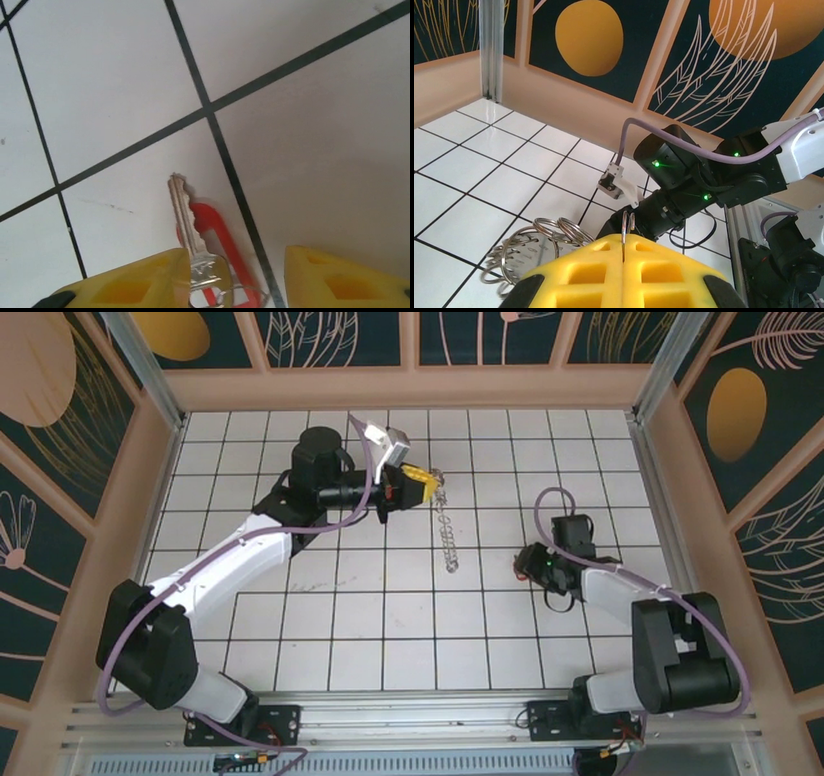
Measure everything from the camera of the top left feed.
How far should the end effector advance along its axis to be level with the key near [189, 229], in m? ~0.021 m
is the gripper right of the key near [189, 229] yep
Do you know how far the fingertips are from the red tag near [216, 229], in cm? ~1.8 cm
